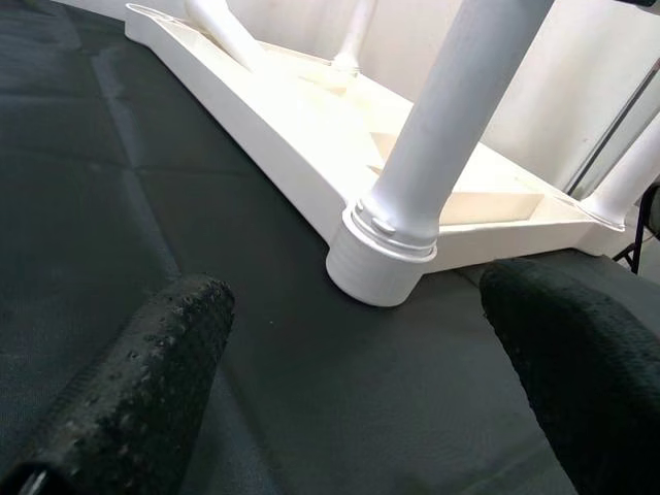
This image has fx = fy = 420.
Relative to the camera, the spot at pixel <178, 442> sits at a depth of 6.7 cm.
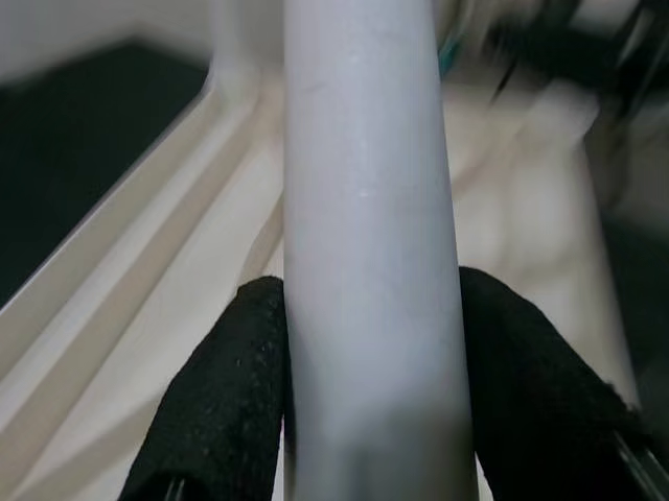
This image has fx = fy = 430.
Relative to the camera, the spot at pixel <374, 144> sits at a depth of 8.3 cm.
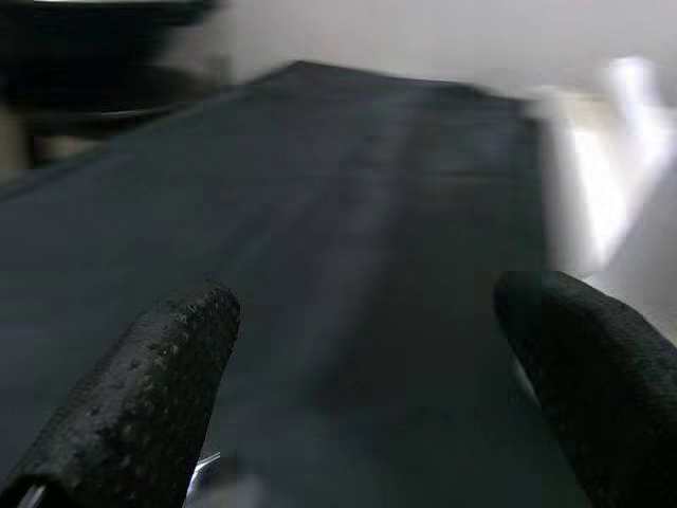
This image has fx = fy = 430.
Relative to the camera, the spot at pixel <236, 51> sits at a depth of 80.8 cm.
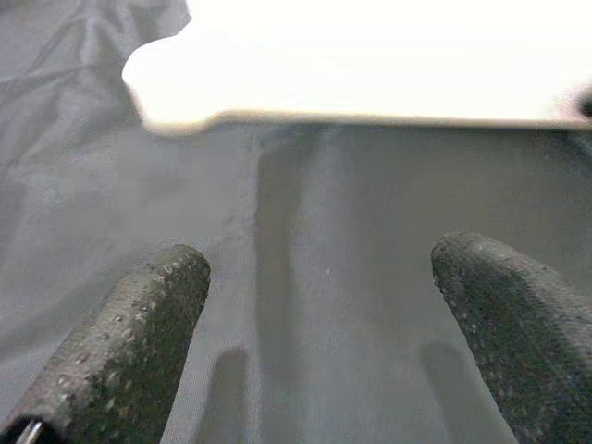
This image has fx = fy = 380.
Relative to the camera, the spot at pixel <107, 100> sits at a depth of 27.2 cm.
